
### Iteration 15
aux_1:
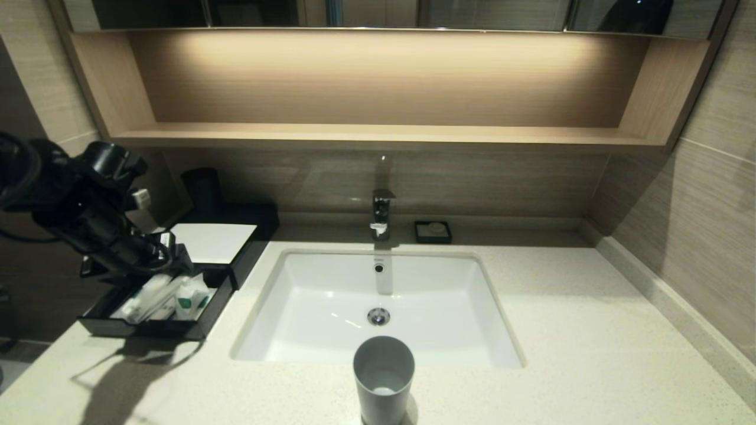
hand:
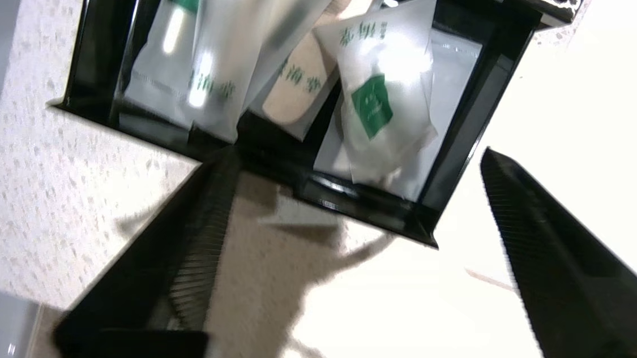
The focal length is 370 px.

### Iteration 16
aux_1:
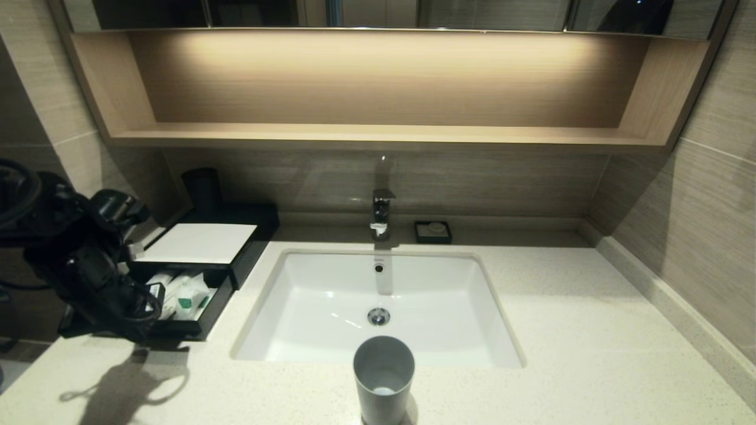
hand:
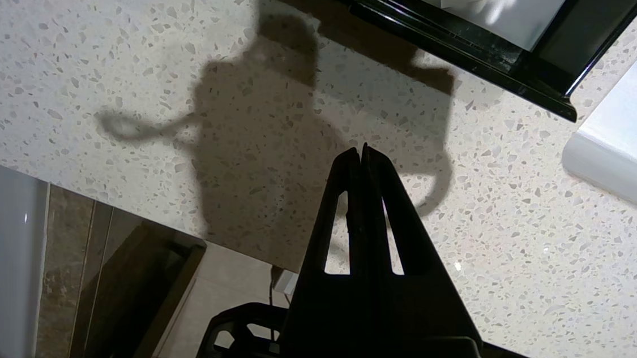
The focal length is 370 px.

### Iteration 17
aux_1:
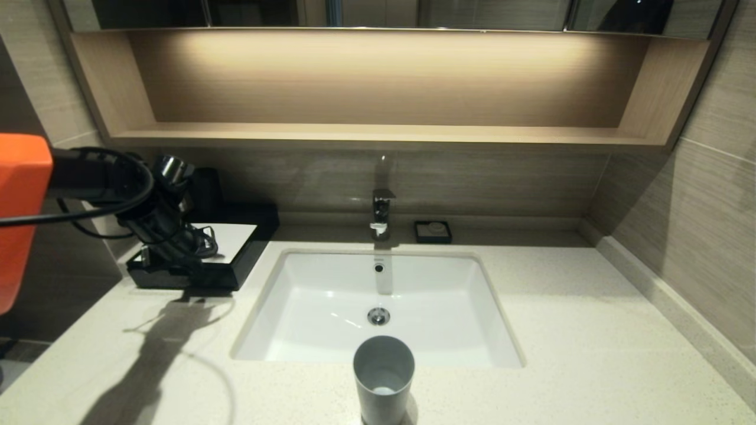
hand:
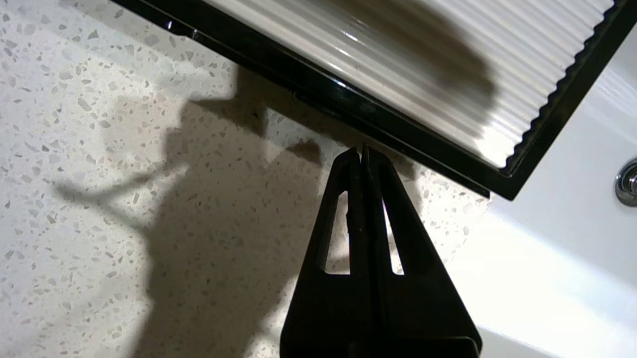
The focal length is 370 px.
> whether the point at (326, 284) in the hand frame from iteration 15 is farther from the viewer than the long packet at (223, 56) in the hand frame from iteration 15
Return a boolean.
true
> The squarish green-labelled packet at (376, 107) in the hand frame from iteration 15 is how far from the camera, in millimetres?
195 millimeters
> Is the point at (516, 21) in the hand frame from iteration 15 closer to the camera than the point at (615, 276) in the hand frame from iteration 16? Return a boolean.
true
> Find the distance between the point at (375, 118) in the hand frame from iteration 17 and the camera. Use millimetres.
120 millimeters
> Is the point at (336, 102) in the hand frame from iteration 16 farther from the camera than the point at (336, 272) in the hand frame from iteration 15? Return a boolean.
false
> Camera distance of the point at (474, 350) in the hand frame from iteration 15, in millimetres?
274 millimeters
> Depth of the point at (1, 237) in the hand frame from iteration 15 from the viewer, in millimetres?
256 millimeters
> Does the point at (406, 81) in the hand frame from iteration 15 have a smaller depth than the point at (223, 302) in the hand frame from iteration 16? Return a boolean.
true
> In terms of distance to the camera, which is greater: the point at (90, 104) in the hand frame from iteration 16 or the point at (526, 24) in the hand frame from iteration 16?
the point at (90, 104) in the hand frame from iteration 16
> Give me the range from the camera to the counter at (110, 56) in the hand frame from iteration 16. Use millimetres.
177 millimeters
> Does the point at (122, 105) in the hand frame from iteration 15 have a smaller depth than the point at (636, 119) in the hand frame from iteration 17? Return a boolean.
true
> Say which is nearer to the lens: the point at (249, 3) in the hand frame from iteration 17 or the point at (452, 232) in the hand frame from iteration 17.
the point at (249, 3) in the hand frame from iteration 17
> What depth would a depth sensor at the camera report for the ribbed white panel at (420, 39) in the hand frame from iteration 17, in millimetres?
116 millimeters
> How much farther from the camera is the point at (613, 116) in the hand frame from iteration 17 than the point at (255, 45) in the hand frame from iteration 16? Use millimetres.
175 millimeters
